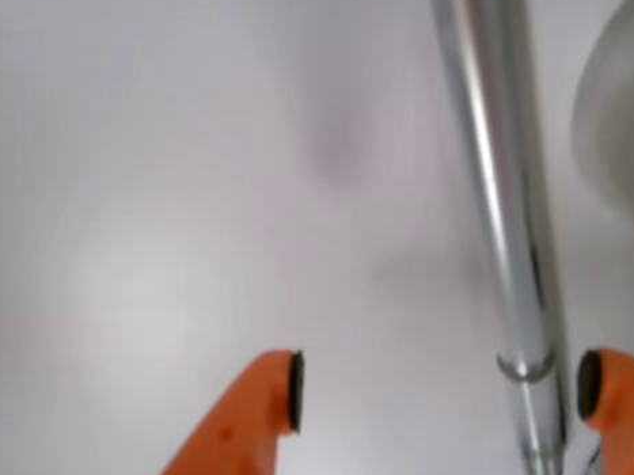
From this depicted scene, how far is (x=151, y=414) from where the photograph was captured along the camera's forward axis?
4.22 inches

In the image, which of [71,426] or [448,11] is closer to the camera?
[448,11]

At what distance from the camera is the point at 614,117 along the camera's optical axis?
0.065 meters

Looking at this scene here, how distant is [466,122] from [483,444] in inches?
3.91

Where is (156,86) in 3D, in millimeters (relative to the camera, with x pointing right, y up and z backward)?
(-22, 21, -68)

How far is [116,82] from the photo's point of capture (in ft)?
0.221

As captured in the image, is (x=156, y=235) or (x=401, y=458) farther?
(x=401, y=458)

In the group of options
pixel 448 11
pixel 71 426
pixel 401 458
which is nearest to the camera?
pixel 448 11

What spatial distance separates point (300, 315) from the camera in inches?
3.72

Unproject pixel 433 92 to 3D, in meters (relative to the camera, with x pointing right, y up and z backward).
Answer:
(0.018, 0.022, -0.071)

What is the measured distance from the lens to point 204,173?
0.076 meters

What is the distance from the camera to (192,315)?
0.302 feet

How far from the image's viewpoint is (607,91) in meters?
0.066

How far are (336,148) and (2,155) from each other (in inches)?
1.94

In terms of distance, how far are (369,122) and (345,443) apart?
0.087m

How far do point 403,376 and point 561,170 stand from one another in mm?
58

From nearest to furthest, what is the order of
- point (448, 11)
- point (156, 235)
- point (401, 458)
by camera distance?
point (448, 11)
point (156, 235)
point (401, 458)

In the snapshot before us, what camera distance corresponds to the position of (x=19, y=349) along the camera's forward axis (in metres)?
0.094

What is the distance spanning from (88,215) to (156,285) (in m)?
0.017

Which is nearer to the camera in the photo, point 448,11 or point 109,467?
point 448,11

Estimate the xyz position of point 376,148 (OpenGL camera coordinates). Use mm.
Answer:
(10, 15, -75)

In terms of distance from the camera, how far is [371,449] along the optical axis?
0.407 ft

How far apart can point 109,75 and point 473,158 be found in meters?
0.055
